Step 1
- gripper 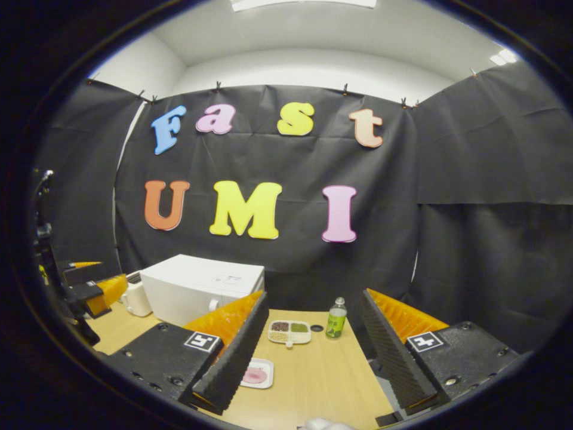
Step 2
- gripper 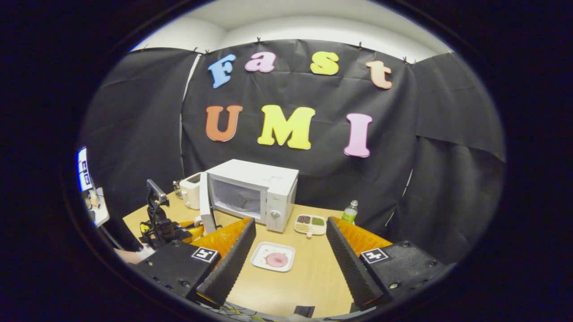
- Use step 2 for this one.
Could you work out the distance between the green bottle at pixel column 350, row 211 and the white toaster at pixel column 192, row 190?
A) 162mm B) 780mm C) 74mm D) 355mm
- B
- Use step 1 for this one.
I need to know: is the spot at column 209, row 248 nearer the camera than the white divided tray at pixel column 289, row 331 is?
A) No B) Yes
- A
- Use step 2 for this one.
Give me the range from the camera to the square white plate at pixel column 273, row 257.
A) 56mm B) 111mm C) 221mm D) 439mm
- D
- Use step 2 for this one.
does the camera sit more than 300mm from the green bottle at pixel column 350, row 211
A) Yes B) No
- A
